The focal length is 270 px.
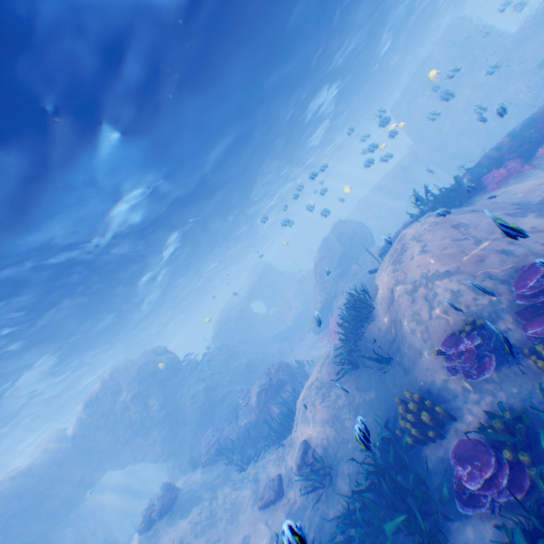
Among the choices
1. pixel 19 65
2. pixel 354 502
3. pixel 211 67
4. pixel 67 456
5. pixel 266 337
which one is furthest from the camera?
pixel 266 337

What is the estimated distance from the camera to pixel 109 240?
12.6 metres

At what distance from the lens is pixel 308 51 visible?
13.5 metres

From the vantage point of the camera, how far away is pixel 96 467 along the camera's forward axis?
17.9 meters

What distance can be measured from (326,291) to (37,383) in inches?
842

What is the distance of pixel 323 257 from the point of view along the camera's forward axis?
22.7 meters

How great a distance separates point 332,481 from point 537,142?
14.0m

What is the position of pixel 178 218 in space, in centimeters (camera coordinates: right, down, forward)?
(-557, -323, 1627)

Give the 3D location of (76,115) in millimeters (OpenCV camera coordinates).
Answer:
(-5236, -4209, 7301)

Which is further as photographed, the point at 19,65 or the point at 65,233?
the point at 65,233

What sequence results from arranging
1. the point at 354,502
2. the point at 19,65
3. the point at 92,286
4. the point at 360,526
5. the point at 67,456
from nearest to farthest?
1. the point at 19,65
2. the point at 360,526
3. the point at 354,502
4. the point at 92,286
5. the point at 67,456

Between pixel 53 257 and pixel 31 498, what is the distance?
13.6 metres

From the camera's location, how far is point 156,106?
9055mm

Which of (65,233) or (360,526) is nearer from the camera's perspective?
(360,526)

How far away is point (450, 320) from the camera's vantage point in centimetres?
687

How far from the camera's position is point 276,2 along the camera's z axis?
962 cm

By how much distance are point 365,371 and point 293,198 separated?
1035 centimetres

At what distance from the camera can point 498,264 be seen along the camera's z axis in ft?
21.8

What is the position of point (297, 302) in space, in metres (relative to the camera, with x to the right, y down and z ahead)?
(2.97, 3.57, 32.22)

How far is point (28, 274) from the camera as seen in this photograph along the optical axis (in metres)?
10.4

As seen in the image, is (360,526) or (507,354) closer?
(507,354)

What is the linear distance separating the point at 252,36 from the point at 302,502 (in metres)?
16.3

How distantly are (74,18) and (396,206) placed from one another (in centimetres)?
3245
